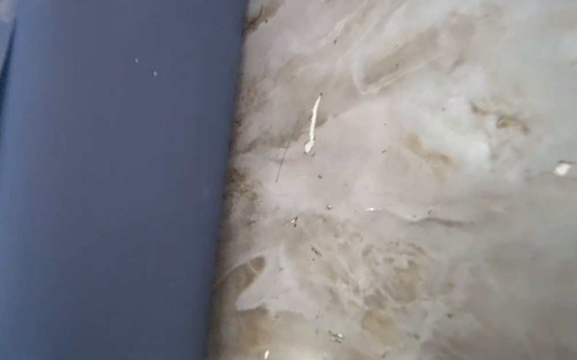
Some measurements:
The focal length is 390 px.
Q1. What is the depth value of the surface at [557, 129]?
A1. ~0.100 m

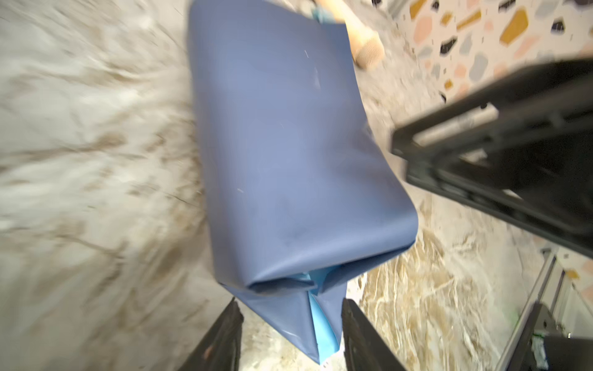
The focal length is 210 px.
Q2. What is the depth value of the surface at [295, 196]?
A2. ~0.117 m

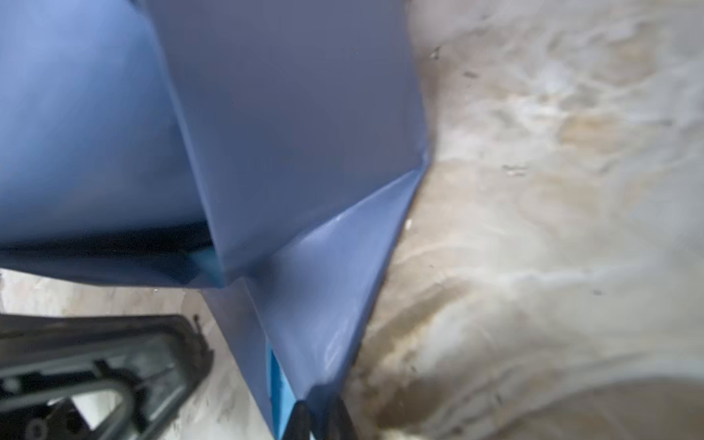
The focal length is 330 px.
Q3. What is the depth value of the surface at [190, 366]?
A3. ~0.069 m

